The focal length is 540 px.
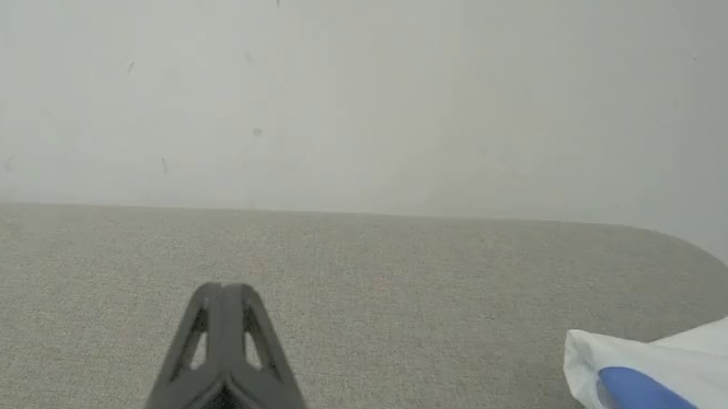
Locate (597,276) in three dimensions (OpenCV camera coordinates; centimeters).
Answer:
(18.1, 5.9, 48.5)

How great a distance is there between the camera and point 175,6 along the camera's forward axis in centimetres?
58.6

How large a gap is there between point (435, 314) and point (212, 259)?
177 mm

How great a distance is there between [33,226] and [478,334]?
0.400m

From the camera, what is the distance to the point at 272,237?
479mm

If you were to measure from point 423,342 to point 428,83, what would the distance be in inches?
14.31

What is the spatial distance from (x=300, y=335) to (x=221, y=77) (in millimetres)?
385

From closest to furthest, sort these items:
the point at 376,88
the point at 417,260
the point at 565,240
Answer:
1. the point at 417,260
2. the point at 565,240
3. the point at 376,88

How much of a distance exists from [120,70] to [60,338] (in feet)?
1.326

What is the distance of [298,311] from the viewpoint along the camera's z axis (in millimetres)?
375

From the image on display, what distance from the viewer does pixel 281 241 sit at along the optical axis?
1.563ft

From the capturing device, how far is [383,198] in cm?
71.1

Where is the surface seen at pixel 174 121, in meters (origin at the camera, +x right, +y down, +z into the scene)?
(-0.235, -0.105, 0.646)

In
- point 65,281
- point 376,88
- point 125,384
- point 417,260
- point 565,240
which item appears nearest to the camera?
point 125,384

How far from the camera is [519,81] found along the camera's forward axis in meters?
0.655

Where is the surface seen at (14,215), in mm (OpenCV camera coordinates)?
(-349, 10, 479)

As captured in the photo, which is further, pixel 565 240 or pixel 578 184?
pixel 578 184

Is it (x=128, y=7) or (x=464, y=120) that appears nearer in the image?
(x=128, y=7)

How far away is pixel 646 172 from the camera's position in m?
0.715

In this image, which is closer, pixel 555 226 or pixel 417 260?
pixel 417 260

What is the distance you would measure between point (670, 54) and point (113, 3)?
60.4cm

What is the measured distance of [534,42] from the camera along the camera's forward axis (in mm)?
636

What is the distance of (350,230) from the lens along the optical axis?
514mm
